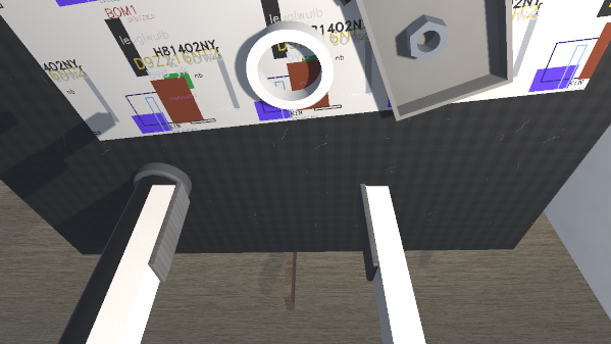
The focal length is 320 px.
Euclidean distance the nut at 433,44 to the tray at 464,55	49 millimeters
Euclidean distance the point at 232,173 to the point at 254,65	217 millimeters
the tray at 464,55 camera range	377 millimeters
the point at 254,65-the point at 315,283 closer to camera	the point at 254,65
the point at 315,283 → the point at 183,84 length	2507 millimeters
the nut at 433,44 observed depth	358 millimeters
depth of the point at 32,22	364 millimeters
